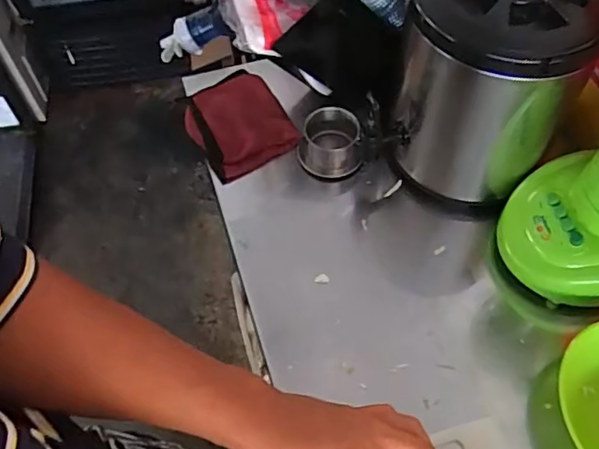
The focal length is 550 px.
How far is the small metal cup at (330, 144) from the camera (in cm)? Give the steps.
Edge pixels: (330, 105), (330, 181)
True size ≈ 10.5 cm
Size in pixels = 181 - 105 = 76 px
Depth = focal length · true size / size in pixels = 550 · 10.5 / 76 = 76.0 cm
